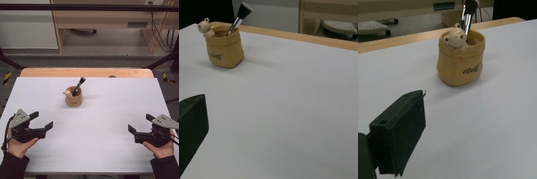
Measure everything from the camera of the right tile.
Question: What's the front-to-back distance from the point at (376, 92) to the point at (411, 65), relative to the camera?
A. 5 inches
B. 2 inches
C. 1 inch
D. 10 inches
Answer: B.

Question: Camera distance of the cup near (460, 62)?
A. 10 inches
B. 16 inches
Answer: A.

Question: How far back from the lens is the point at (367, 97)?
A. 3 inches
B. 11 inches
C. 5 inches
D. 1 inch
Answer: B.

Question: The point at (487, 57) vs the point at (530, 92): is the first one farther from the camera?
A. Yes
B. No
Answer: A.

